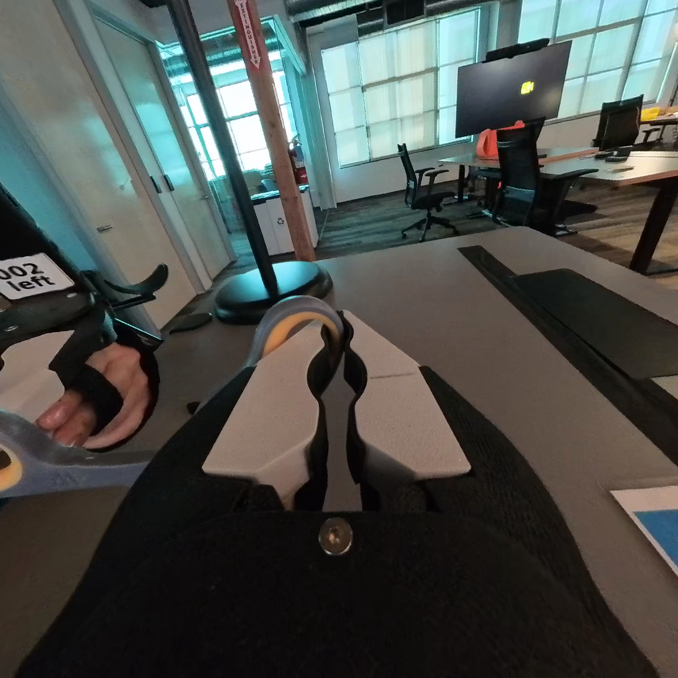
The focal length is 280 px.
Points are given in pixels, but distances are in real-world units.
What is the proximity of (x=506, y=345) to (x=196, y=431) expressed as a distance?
1.144 ft

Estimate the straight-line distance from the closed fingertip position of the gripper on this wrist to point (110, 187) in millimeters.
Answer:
3086

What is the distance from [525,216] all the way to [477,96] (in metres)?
4.187

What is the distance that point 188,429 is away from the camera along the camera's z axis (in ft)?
0.244

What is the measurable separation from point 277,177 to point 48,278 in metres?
2.899

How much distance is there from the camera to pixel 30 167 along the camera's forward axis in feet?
5.863

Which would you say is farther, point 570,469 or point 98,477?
point 570,469

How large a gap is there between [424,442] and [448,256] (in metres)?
0.606

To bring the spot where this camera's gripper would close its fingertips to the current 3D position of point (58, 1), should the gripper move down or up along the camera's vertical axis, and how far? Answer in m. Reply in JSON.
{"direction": "up", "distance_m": 2.437}

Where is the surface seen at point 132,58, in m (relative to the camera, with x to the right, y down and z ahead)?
(-2.013, -2.732, 2.770)

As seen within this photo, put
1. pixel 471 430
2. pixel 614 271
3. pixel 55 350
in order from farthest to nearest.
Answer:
1. pixel 614 271
2. pixel 55 350
3. pixel 471 430

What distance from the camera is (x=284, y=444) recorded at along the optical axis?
0.231 feet

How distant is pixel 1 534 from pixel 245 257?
447.2 centimetres

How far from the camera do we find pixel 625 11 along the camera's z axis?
188.08 inches

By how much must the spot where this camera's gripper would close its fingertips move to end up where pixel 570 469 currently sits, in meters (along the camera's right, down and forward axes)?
(0.169, 0.109, 0.054)

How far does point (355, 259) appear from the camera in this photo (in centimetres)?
69.4

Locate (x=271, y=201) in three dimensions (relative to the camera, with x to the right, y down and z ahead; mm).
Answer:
(-872, -1769, 3649)

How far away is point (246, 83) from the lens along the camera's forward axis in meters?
4.527

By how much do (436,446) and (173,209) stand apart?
3654mm

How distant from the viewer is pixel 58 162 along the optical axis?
74.97 inches

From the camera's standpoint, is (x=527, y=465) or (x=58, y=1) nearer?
(x=527, y=465)

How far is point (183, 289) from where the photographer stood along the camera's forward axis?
3046 mm

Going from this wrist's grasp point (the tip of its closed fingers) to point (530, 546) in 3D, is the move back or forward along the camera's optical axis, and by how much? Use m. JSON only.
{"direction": "back", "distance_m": 0.101}

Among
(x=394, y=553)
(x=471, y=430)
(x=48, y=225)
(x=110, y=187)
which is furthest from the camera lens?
(x=110, y=187)

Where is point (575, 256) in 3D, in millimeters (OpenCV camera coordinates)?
(410, -143, 493)

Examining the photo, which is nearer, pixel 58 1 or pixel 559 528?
pixel 559 528

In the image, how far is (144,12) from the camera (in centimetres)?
295.6
